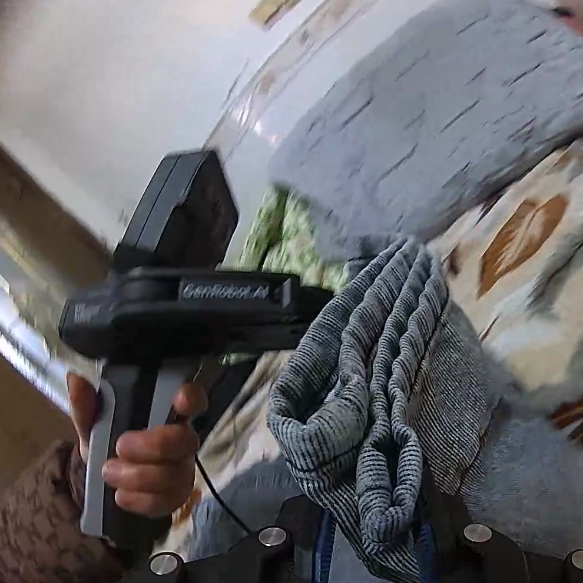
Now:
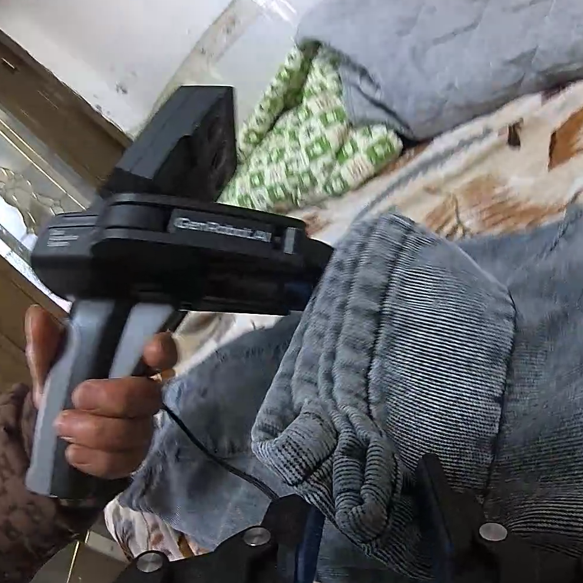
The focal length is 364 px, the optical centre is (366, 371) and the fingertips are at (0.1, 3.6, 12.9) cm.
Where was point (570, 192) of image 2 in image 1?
[486, 326]
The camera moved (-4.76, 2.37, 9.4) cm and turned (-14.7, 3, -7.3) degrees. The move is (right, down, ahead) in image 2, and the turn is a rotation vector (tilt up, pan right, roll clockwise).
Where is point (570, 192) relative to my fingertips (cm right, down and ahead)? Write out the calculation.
Match in image 1: (486, 326)
Lens distortion: too large to triangulate
Depth by eye ≈ 22.2 cm
Right of the camera ≈ 15.8 cm
Down from the camera ≈ -13.8 cm
Offset = (right, down, depth) - fingertips = (15.8, -13.8, 22.2) - (0.1, 3.6, 12.9) = (15.7, -17.4, 9.3) cm
Between the fingers? no
